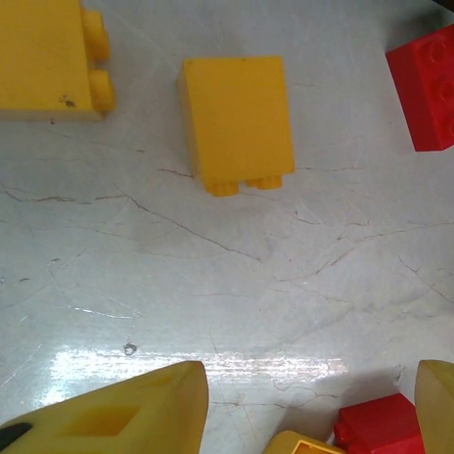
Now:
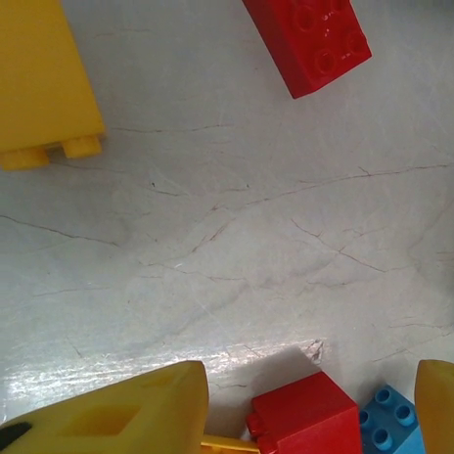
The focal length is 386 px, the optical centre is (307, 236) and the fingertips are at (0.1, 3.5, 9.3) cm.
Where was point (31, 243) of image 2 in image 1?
[199, 251]
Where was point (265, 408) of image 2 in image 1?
[352, 419]
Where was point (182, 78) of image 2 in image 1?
[333, 126]
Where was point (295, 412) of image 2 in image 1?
[382, 426]
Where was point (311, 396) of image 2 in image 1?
[392, 414]
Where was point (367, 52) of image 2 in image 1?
out of view
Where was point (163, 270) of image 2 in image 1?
[291, 286]
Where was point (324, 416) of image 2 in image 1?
[407, 433]
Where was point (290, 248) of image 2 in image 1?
[392, 279]
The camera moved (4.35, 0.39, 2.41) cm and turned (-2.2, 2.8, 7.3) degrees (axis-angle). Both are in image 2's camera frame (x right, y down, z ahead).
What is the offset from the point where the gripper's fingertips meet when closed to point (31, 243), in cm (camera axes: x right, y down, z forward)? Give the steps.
Same point in image 1: (199, 251)
Lens distortion: small
Corrected for the turn = (199, 251) rotated by (2.2, -2.8, -7.3) degrees = (180, 251)
Parallax in x = 180 - 31 = 149 px
Pixels from centre = 180 - 307 = -127 px
Depth = (focal length · move right - pixels from centre · move ahead) / parallax = (386 · 4.35 - (-127) · 2.41) / 149 = (1679.1 - (-306.07)) / 149 = 1985.17 / 149 = 13.3 cm
Right of the camera = (x - centre x) · depth / focal length = (31 - 307) · 13.3 / 386 = -9.5 cm
Down from the camera = (y - centre y) · depth / focal length = (243 - 236) · 13.3 / 386 = 0.2 cm
Offset = (right, down, depth) - fingertips = (-9.5, 0.2, 13.3) - (0.1, 3.5, 9.3) = (-9.6, -3.3, 4.0) cm
Between the fingers? no
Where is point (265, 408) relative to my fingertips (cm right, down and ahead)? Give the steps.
Same point in image 1: (352, 419)
Lens distortion: small
Corrected for the turn = (352, 419) rotated by (2.2, -2.8, -7.3) degrees = (354, 394)
Parallax in x = 354 - 265 = 89 px
Pixels from centre = 354 - 307 = 47 px
Depth = (focal length · move right - pixels from centre · move ahead) / parallax = (386 · 4.35 - 47 · 2.41) / 89 = (1679.1 - 113.27) / 89 = 1565.83 / 89 = 17.6 cm
Right of the camera = (x - centre x) · depth / focal length = (265 - 307) · 17.6 / 386 = -1.9 cm
Down from the camera = (y - centre y) · depth / focal length = (408 - 236) · 17.6 / 386 = 7.8 cm
Offset = (right, down, depth) - fingertips = (-1.9, 7.8, 17.6) - (0.1, 3.5, 9.3) = (-2.0, 4.3, 8.3) cm
Between the fingers? no
